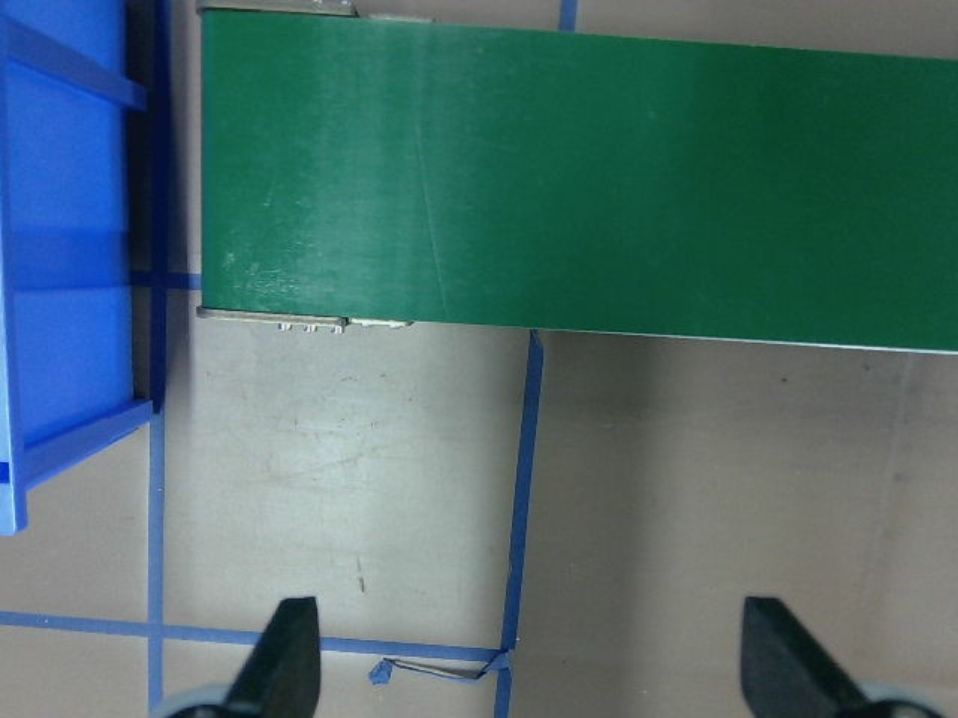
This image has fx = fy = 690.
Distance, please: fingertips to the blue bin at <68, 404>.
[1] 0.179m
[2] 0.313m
2
